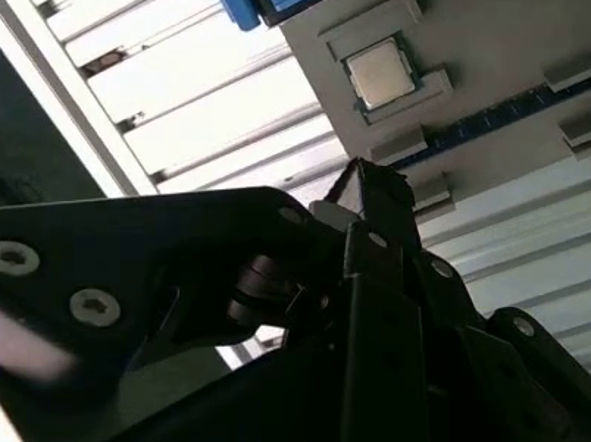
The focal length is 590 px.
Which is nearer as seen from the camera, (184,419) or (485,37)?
(184,419)

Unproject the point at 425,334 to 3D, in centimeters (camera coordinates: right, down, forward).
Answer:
(2.4, 2.1, 10.6)

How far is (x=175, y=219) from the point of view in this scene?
10.1 centimetres

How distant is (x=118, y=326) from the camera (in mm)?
78

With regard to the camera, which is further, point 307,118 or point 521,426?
point 307,118

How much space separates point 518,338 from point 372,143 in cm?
25.8

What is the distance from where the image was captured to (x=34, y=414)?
7.4 centimetres

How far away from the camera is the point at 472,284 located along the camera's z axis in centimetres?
41.9

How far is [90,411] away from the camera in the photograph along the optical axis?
77 mm

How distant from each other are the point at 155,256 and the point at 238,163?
30.4 centimetres

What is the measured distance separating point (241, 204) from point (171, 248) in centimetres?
2.1

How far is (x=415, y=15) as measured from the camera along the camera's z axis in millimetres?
315

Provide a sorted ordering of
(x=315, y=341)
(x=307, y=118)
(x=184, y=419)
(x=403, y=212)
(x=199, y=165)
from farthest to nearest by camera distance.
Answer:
1. (x=199, y=165)
2. (x=307, y=118)
3. (x=403, y=212)
4. (x=315, y=341)
5. (x=184, y=419)

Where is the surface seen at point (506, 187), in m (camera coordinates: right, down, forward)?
(0.140, -0.022, 0.379)

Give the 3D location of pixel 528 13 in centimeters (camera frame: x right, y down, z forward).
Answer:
(12.9, -11.5, 31.8)

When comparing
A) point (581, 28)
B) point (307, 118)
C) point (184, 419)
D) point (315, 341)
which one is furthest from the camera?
point (307, 118)

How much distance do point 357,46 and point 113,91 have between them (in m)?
0.157

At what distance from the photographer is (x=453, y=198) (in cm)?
37.9

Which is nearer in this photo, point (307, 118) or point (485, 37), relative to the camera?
point (485, 37)

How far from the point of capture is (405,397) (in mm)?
80

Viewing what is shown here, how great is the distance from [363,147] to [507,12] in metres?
0.113

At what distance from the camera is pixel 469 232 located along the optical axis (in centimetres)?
40.0
